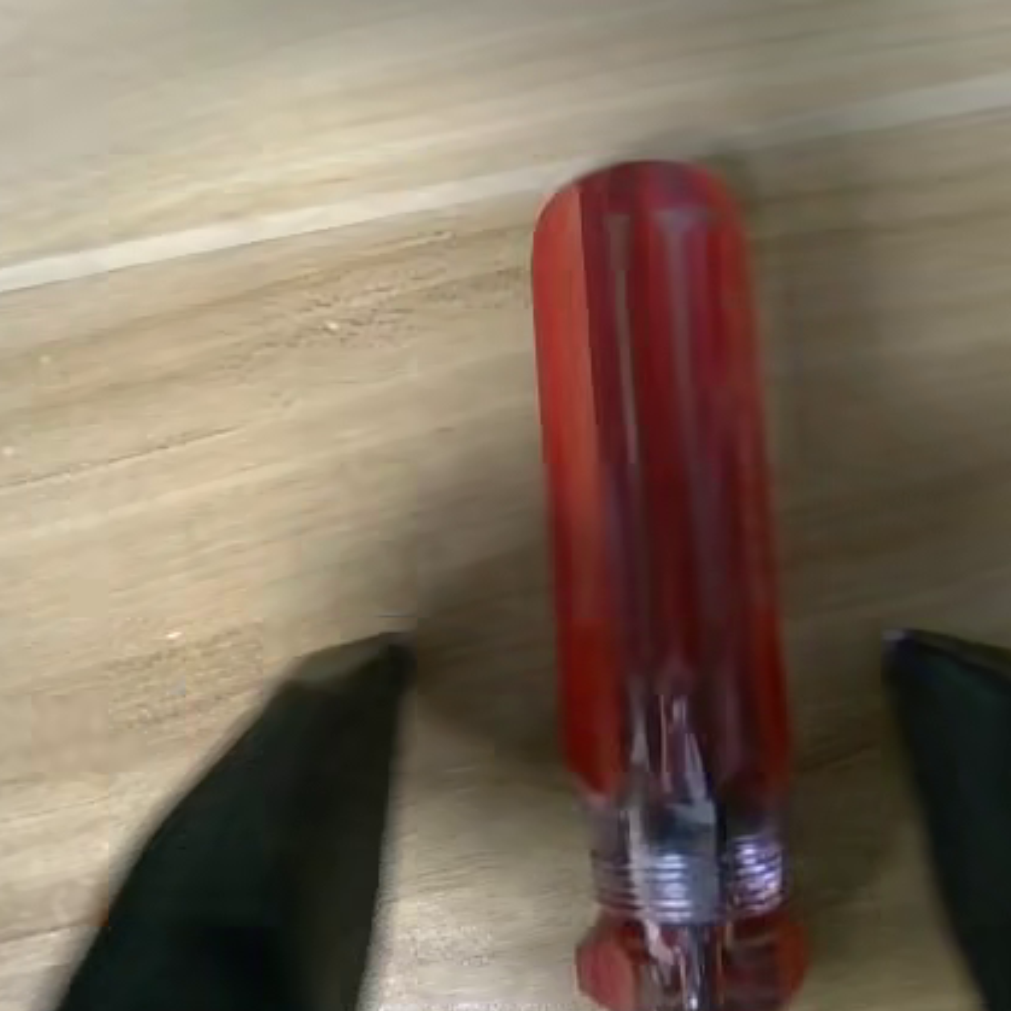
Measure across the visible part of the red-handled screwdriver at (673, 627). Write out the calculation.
Physical size ≈ 2.2 cm
Edges: (558, 636), (777, 620)
Size in pixels = √((777 - 558)² + (636 - 620)²) = 220 px
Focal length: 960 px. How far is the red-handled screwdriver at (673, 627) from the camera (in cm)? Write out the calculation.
Distance = focal length × physical size / size in pixels = 960 × 2.2 / 220 = 9.6 cm
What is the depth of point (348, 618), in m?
0.11
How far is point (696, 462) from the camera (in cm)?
9.3
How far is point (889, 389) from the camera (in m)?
0.11
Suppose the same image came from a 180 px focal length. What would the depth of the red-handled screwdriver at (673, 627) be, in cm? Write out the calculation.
Distance = focal length × physical size / size in pixels = 180 × 2.2 / 220 = 1.8 cm
